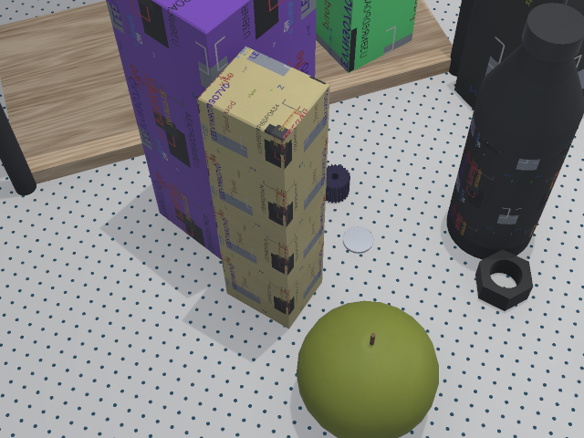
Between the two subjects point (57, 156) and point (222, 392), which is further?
point (57, 156)

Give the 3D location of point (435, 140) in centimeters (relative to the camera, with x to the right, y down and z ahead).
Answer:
(10.7, -5.8, 62.3)

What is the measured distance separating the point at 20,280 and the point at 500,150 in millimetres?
322

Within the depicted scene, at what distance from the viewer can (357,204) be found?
0.592m

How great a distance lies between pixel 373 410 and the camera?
44.3 centimetres

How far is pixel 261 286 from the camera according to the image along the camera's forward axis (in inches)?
20.14

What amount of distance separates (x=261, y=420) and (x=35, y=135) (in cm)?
27.2

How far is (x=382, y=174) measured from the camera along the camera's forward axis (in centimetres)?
60.6

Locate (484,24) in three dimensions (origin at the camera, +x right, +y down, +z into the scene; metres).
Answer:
(0.133, -0.134, 0.576)

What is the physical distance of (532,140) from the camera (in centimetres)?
45.8

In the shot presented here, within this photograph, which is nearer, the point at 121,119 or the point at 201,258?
the point at 201,258

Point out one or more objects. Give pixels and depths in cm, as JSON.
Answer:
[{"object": "coin", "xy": [358, 239], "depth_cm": 57.3}, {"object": "gear", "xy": [337, 183], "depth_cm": 58.0}]

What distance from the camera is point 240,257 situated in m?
0.498

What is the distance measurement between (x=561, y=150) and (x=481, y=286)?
0.110 m

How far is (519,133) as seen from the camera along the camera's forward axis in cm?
45.8

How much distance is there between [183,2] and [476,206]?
23.3 centimetres

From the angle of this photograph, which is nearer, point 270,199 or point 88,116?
point 270,199

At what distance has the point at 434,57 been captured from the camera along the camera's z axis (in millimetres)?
652
